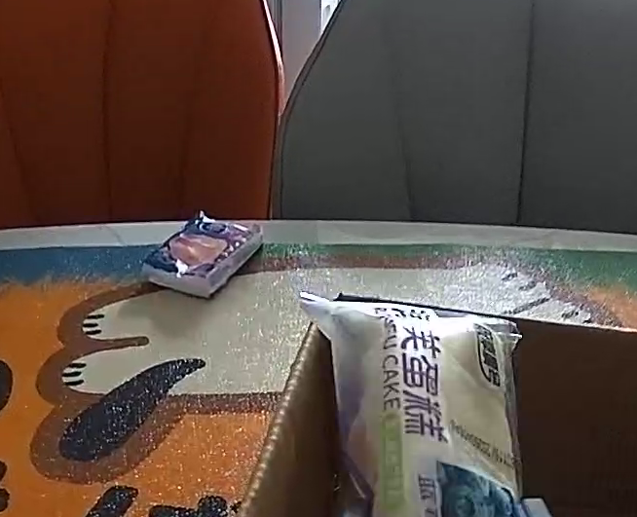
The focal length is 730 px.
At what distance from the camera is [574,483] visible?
27.7cm

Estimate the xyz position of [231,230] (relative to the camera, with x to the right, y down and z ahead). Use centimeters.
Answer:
(-5.9, -2.0, 48.9)

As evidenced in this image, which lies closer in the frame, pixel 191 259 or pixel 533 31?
pixel 191 259

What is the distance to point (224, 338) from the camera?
41.6cm

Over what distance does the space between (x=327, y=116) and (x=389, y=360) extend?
0.490 metres

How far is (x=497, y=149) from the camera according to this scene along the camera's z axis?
67.2cm

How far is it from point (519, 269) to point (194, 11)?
1.642 ft

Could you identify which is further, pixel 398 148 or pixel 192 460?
pixel 398 148

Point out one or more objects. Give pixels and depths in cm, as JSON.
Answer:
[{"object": "orange chair", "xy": [98, 93], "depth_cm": 80.1}, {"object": "long white cake packet", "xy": [434, 434], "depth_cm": 14.1}, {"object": "grey chair", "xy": [527, 103], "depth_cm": 66.7}, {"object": "small blue-and-pink packet", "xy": [201, 254], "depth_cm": 46.6}]

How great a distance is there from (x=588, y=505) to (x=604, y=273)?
0.758ft

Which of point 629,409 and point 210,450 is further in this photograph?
point 210,450

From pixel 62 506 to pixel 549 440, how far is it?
22.0cm

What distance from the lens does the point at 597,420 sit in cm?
25.9

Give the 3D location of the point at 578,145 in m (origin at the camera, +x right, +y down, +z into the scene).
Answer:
(0.243, -0.112, 0.659)

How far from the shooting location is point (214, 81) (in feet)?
2.560

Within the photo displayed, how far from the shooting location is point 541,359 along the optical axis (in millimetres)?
252

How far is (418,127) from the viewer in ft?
2.149

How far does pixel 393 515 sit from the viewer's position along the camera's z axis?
0.129 m
